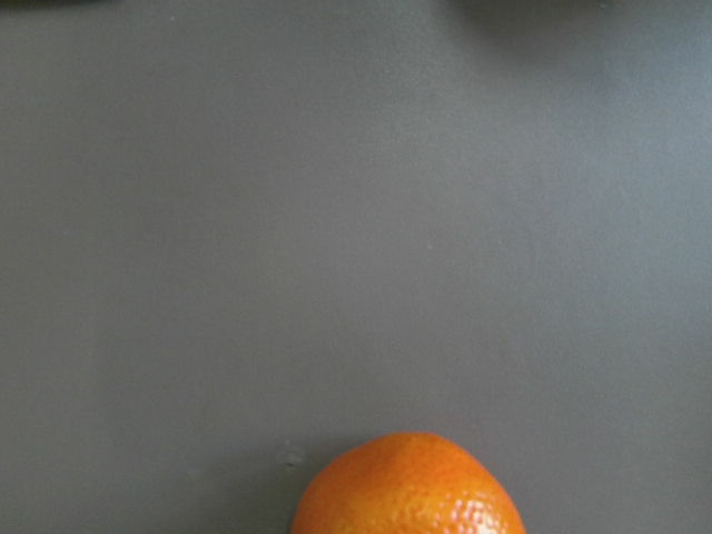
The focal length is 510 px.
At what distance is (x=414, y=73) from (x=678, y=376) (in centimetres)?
15.1

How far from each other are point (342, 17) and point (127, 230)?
0.379 feet

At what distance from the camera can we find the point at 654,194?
0.20 meters

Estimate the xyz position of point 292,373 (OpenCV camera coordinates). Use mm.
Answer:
(-23, 39, 184)

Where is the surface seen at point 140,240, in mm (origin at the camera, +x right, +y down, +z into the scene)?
(-79, -9, 187)

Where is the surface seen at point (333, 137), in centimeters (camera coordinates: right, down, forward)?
(-0.9, -4.9, 19.5)

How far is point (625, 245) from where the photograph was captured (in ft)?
0.64

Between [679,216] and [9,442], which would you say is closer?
[9,442]

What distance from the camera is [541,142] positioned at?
7.81 inches

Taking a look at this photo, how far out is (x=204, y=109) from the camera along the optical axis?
194mm

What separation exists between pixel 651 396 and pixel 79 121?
0.23 meters

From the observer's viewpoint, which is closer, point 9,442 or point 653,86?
point 9,442

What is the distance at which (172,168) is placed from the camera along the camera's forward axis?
19.1 cm

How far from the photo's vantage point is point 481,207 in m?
0.19

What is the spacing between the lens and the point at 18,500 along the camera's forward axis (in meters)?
0.17

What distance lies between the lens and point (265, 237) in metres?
0.19

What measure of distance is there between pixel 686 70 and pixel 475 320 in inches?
5.25

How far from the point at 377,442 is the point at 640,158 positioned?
0.15 meters

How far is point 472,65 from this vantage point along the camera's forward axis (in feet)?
0.66
